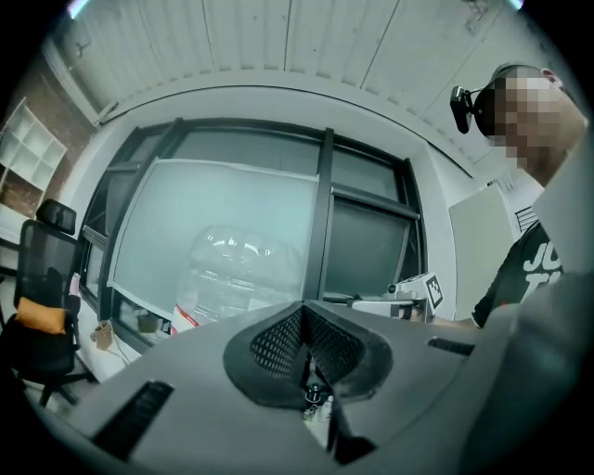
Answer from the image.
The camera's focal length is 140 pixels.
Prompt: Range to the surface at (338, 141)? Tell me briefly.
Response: Approximately 112.6 centimetres.

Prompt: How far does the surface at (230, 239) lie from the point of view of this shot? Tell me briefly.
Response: Depth: 82.1 centimetres.

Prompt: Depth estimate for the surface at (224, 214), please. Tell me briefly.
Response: Its depth is about 86.8 centimetres.

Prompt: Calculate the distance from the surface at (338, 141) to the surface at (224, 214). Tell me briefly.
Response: Close to 115.5 centimetres.

